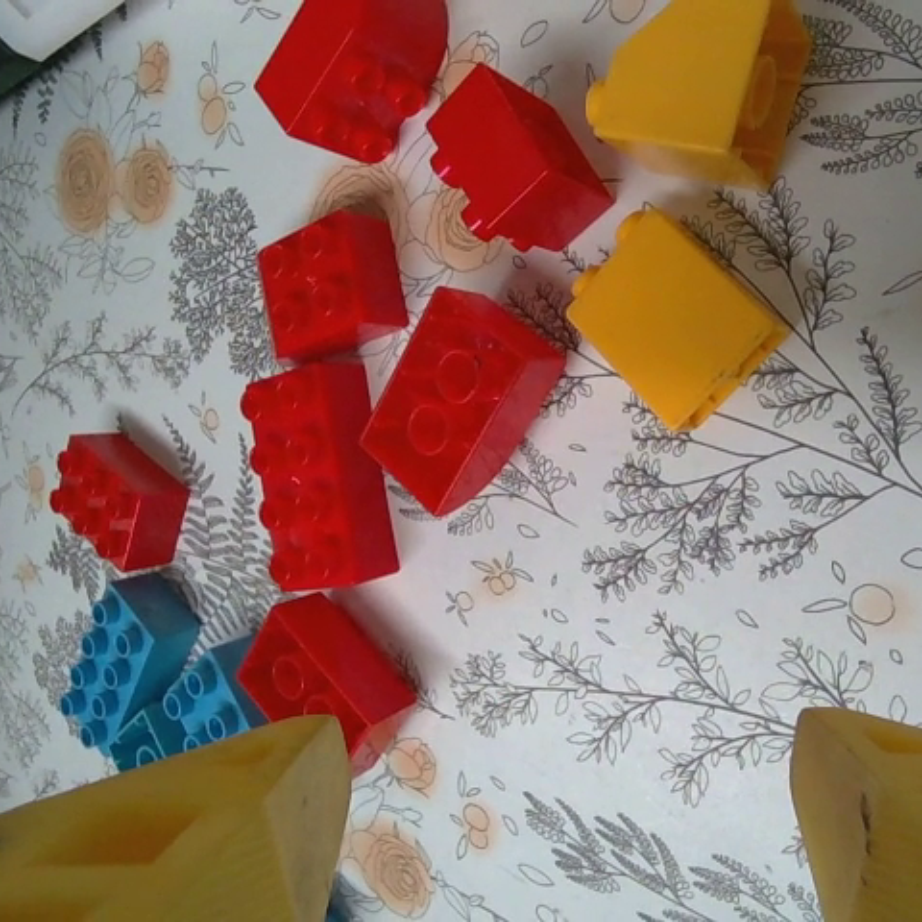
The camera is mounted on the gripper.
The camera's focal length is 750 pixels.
**Question:** Would a gripper starting at the right edge of the image have more or less risk of hitting the yellow lego at column 677, row 325 than one at the left edge?
**Answer:** More

**Question:** Would tapping the yellow brick at column 698, row 95 from the left move it closer to the middle of the image?
**Answer:** No

